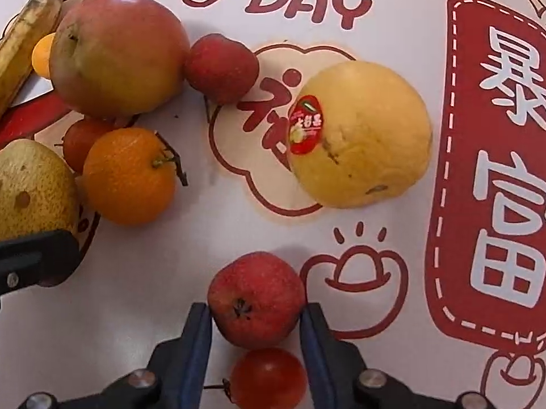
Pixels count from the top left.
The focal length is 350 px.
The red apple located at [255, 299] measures 32 mm across.
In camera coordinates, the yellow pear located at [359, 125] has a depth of 99 mm.
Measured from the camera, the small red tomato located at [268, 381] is 111 mm away.
